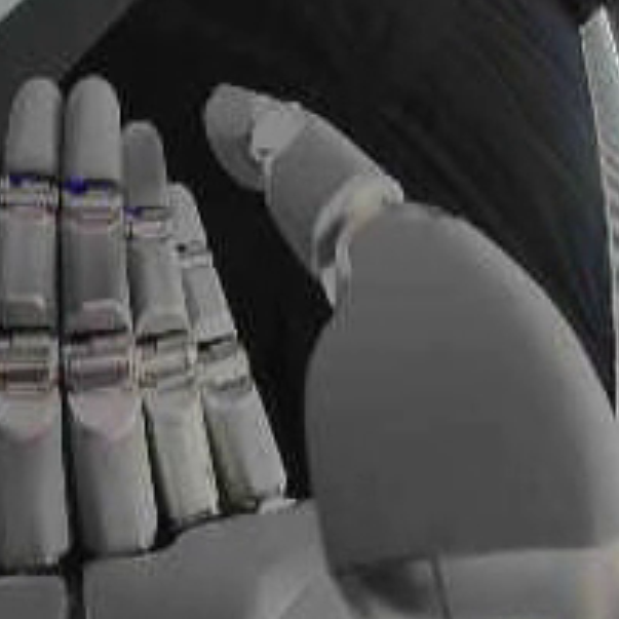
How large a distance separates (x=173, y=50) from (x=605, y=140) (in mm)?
2363

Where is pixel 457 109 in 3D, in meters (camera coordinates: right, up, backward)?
(0.496, 0.525, -1.274)

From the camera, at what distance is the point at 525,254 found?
128.4 centimetres

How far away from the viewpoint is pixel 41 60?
0.958 ft

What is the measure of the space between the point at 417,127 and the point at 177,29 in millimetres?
696

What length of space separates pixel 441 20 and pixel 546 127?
2.173 feet

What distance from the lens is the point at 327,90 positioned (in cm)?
98.9

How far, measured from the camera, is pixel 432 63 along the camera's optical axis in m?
1.262

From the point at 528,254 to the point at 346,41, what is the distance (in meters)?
0.814

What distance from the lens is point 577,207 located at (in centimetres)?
162.6

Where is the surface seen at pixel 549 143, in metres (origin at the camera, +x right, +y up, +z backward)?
(1.070, 0.570, -1.616)

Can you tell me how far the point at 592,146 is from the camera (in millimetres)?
1939

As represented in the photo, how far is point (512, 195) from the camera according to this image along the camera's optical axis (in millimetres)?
1340

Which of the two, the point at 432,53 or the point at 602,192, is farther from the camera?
the point at 602,192

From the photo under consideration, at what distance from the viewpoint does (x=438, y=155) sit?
1.164 m

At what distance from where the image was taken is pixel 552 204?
4.913ft

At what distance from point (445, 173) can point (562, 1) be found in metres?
2.282

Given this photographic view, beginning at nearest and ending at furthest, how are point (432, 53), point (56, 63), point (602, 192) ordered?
point (56, 63) < point (432, 53) < point (602, 192)

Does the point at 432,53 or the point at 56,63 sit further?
the point at 432,53

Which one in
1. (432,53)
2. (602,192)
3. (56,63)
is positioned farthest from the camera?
(602,192)

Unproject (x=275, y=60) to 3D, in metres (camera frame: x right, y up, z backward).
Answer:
(-0.079, 0.479, -0.926)

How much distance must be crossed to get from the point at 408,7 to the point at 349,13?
0.316m

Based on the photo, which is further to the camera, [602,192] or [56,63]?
[602,192]
